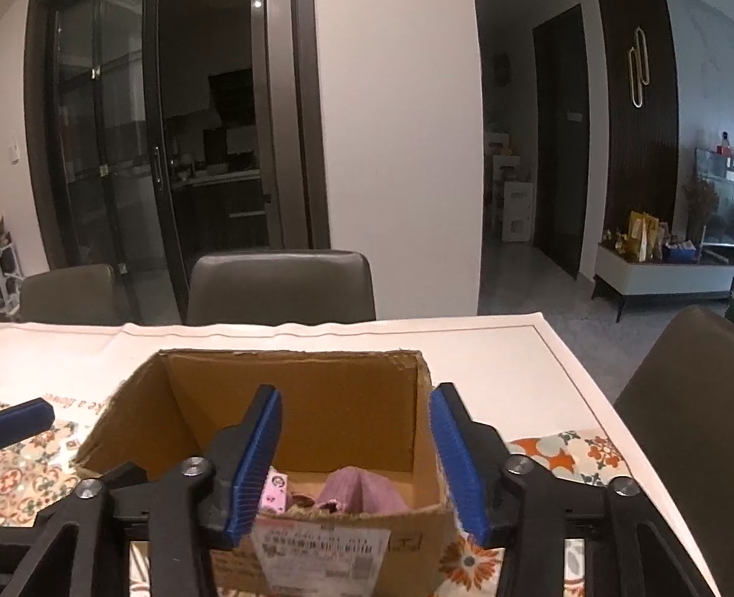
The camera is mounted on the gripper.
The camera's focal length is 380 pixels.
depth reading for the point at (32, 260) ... 4.8 feet
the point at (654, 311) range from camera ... 6.6 feet
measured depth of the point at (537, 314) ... 2.1 feet
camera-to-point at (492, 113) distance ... 11.4 feet
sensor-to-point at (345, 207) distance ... 4.5 feet
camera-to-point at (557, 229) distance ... 9.5 feet
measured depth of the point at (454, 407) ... 0.3 feet
